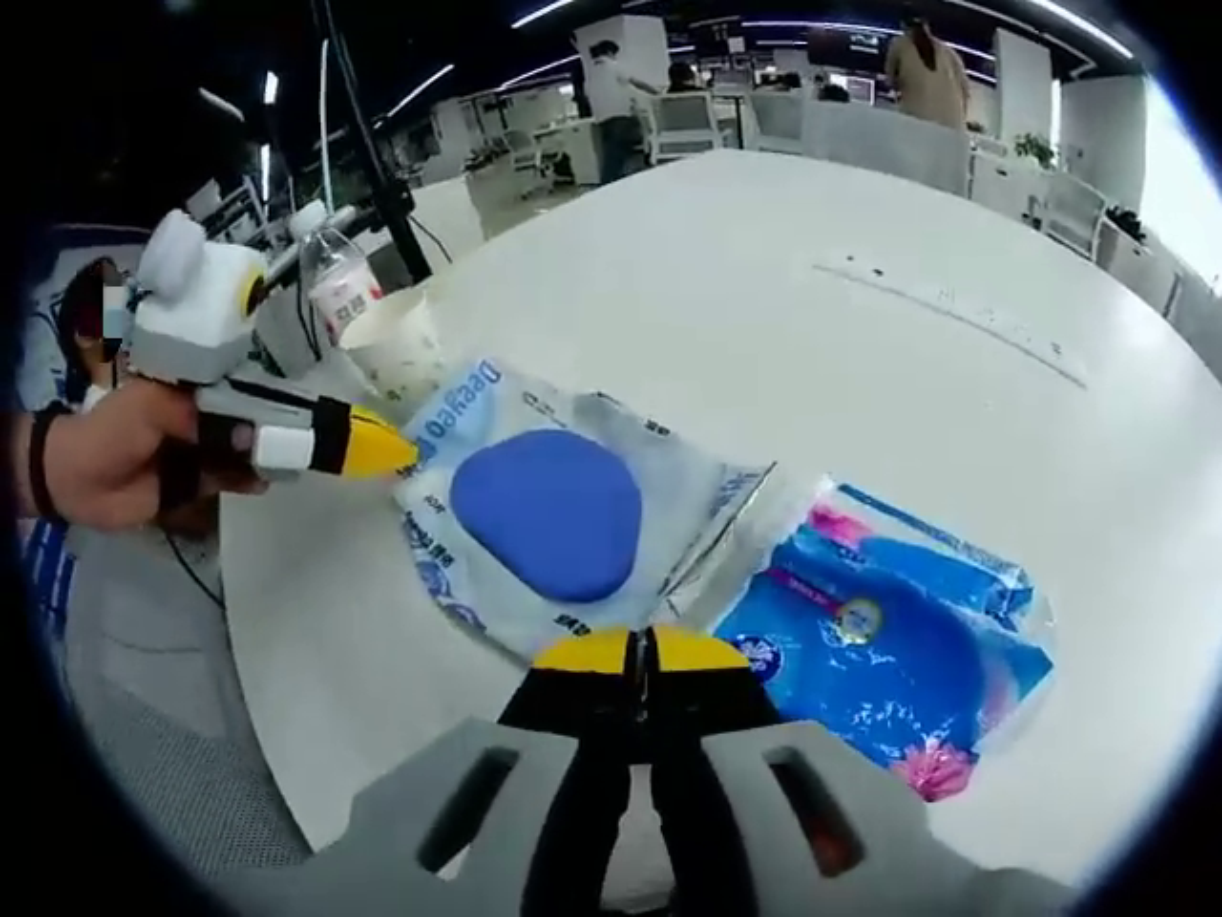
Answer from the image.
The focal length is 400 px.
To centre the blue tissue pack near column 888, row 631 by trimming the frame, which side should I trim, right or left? left
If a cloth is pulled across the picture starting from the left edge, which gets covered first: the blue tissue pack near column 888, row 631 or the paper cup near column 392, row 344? the paper cup
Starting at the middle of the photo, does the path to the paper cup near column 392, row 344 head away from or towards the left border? towards
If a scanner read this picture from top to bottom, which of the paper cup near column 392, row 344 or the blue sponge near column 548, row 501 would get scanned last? the blue sponge
